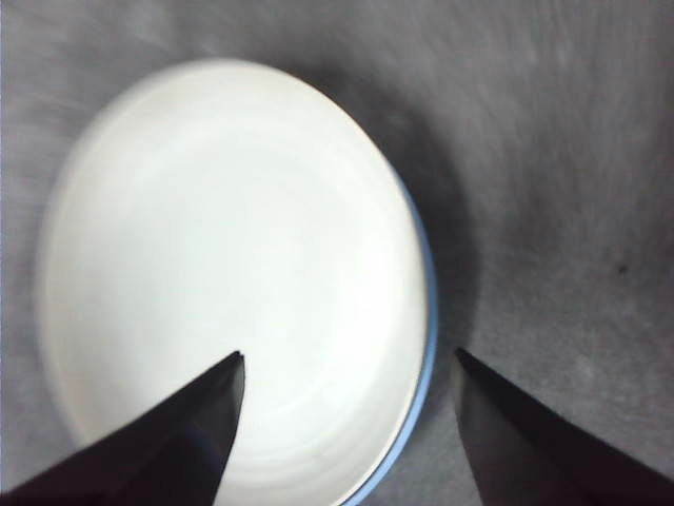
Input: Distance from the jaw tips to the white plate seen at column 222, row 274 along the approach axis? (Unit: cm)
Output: 11.1
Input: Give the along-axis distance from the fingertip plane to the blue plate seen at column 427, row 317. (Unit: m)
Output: 0.044
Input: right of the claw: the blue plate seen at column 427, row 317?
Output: Yes.
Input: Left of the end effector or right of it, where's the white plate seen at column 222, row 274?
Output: left
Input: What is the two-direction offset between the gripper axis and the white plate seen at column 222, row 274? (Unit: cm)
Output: left 6.1; down 2.4
